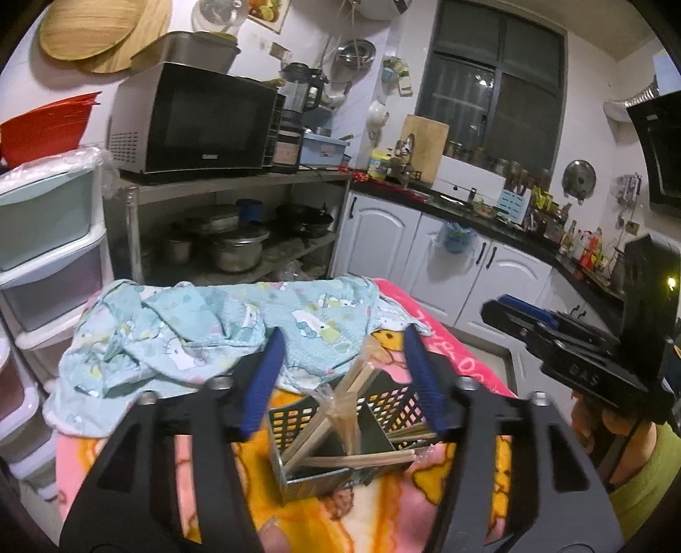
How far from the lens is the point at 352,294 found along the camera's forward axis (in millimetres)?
636

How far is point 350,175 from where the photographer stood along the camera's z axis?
1.36 m

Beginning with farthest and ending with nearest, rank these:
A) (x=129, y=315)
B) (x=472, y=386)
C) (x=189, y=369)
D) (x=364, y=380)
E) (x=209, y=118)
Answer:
(x=209, y=118)
(x=129, y=315)
(x=189, y=369)
(x=364, y=380)
(x=472, y=386)

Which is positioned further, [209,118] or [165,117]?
[209,118]

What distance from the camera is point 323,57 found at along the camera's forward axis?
1.20 m

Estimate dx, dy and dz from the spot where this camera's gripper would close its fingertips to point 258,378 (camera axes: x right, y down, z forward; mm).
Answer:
(-29, 4, -45)

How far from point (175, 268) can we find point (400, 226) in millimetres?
1099

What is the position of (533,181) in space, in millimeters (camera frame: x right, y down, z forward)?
(1366, -637, 1406)

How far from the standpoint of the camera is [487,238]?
1.20m

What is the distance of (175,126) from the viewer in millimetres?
428

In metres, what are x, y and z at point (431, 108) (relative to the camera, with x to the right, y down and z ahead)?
(0.712, -1.267, 1.671)

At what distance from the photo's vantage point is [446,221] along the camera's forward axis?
4.119 ft

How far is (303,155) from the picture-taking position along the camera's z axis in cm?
102.4

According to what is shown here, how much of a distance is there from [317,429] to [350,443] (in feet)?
0.18

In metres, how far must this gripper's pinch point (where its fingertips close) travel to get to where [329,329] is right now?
0.35

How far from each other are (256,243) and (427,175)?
53.38 inches

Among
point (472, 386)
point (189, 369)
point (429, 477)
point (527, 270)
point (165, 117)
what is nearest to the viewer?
point (472, 386)

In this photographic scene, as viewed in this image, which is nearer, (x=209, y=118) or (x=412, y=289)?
(x=209, y=118)

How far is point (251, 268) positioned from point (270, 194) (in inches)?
24.51

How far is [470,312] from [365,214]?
826mm

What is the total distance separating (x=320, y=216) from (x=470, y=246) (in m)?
0.82

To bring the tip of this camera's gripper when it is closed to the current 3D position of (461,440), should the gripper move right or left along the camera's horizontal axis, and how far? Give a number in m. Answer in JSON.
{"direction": "right", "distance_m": 0.034}

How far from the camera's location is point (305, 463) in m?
0.22

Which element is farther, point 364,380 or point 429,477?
point 429,477

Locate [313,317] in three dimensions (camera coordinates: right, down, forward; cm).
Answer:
(-5.1, 8.7, 49.0)

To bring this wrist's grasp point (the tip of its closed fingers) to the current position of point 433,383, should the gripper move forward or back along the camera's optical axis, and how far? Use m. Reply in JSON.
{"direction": "back", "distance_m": 0.049}

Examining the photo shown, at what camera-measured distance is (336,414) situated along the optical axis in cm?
15.6
